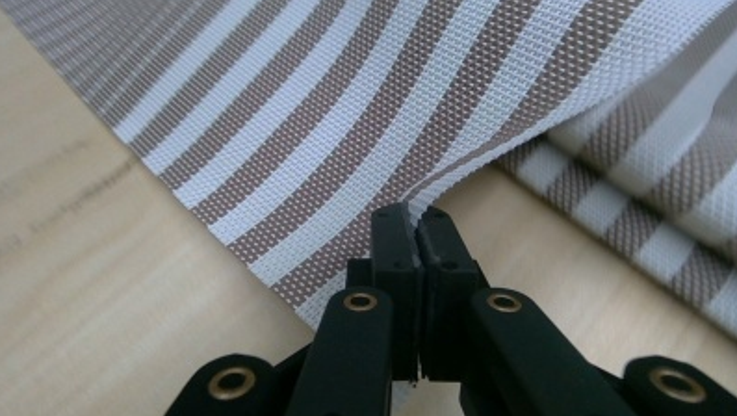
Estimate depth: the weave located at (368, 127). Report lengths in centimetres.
It's roughly 14.6 cm from the lens.
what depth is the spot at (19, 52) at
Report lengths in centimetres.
18.7 cm.
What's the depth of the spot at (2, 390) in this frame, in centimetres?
12.0 cm.
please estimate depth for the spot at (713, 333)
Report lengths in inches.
Roughly 4.9 in.
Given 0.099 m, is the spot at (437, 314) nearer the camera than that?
Yes
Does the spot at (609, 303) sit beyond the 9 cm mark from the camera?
Yes
